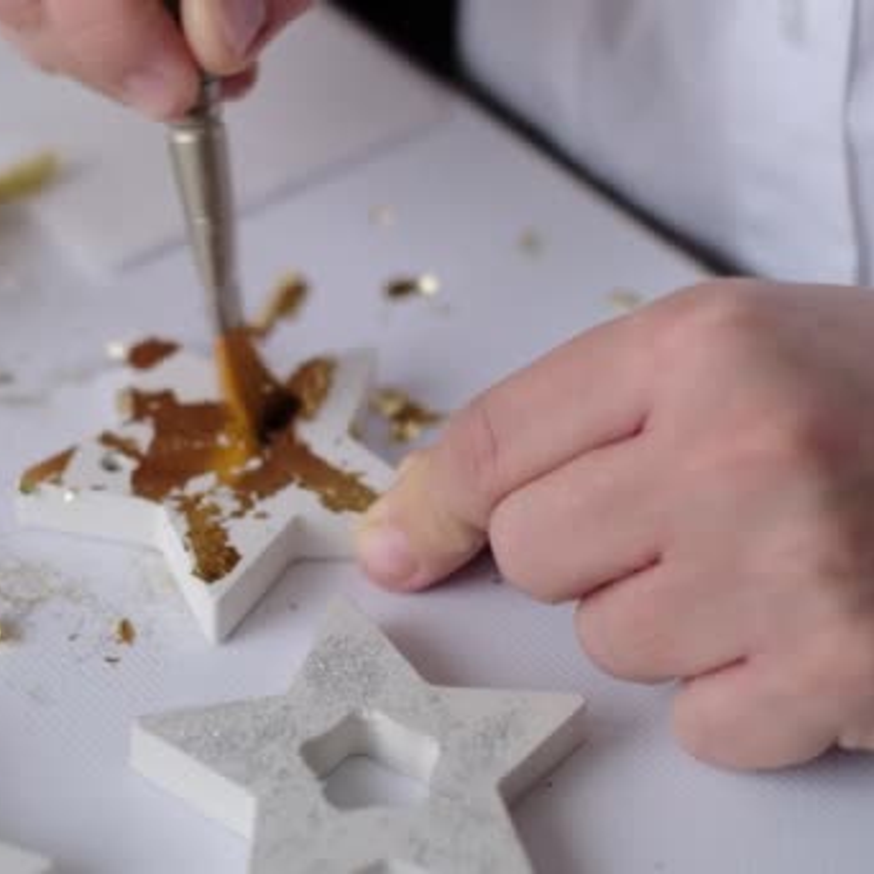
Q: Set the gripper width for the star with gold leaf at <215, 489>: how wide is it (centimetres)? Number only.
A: 7.9
